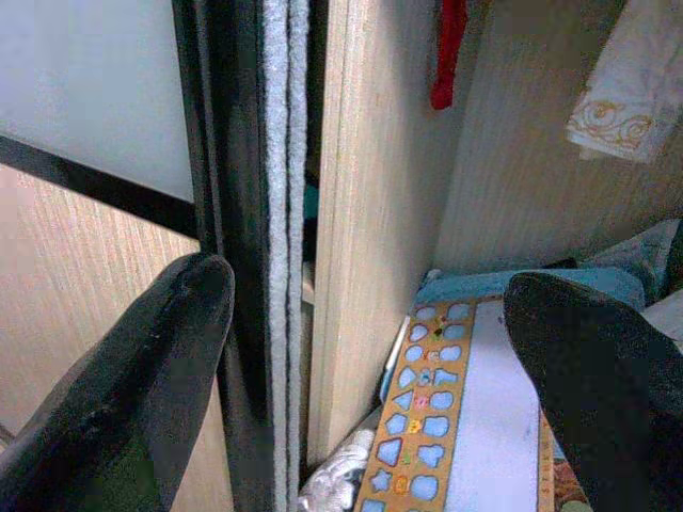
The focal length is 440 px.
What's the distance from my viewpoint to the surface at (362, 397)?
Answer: 0.576 meters.
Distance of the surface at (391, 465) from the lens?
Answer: 0.505 meters.
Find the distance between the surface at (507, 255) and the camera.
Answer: 0.654 meters.
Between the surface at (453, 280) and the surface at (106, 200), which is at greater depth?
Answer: The surface at (453, 280).
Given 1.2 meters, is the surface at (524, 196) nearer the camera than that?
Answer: Yes.
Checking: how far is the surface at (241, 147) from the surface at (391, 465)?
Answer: 0.440 meters.
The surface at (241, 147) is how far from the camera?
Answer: 0.191 meters.
